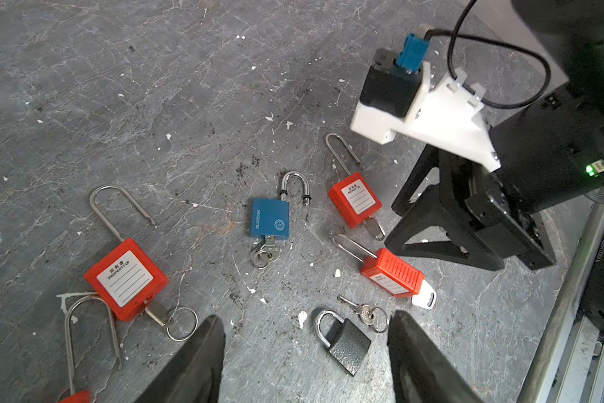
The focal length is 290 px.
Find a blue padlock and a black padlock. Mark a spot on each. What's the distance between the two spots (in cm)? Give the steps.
Blue padlock: at (270, 210), depth ≈ 28.0 cm
Black padlock: at (349, 347), depth ≈ 24.6 cm
Gap across the image ≈ 12.8 cm
Depth gap = 28.0 - 24.6 = 3.4 cm
Straight-line distance = √(gap across the image² + depth gap²) = √(12.8² + 3.4²) = 13.2 cm
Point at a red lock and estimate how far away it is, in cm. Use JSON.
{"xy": [127, 278], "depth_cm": 22.0}
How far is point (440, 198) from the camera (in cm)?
17.8
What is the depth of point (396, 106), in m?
0.17
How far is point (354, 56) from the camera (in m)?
0.43
